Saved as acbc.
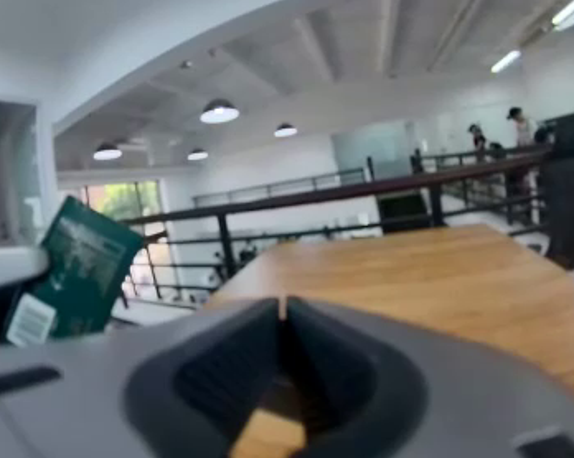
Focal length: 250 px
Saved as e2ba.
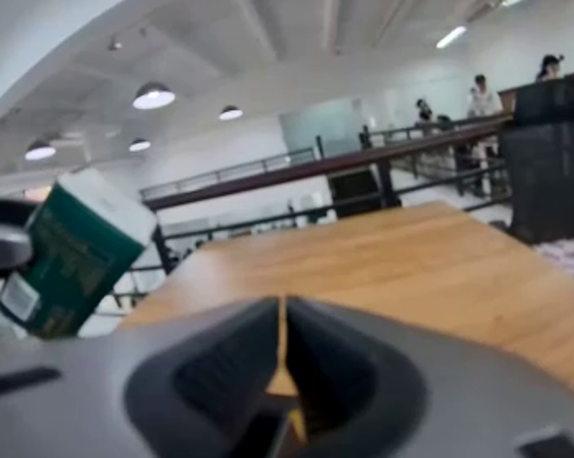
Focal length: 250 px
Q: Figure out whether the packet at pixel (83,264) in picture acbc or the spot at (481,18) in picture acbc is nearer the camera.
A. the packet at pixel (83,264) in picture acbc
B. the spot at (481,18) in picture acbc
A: A.
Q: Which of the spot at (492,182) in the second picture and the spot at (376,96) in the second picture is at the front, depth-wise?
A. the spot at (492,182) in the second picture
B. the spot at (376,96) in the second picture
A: A.
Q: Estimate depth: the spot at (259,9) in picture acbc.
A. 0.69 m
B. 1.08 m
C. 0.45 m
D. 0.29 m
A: B.
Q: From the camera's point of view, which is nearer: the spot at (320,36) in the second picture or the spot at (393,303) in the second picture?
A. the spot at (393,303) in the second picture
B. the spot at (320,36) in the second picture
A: A.
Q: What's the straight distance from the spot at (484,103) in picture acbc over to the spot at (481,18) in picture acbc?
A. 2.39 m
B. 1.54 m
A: A.
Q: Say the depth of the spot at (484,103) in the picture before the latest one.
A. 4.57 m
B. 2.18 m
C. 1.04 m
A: A.
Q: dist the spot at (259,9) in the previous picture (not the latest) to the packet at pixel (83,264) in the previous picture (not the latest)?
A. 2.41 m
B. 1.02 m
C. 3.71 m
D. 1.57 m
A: D.
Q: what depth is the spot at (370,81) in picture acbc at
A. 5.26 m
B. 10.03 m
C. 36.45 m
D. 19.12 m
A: A.
